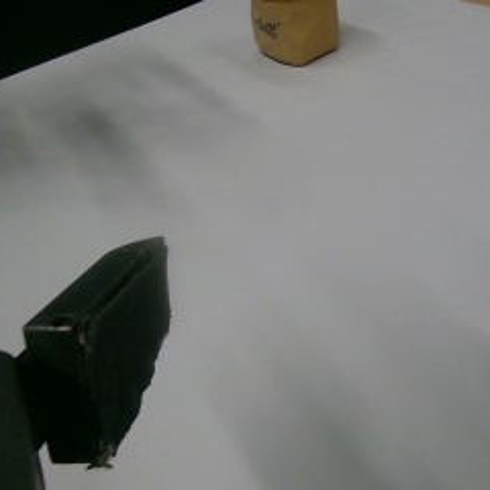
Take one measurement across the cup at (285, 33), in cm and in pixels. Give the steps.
Actual size ≈ 8.0 cm
Endpoints: (254, 33), (339, 33)
Size in pixels = 339 - 254 = 85 px
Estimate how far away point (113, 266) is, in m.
0.080
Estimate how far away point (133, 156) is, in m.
0.347
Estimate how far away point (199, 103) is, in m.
0.389
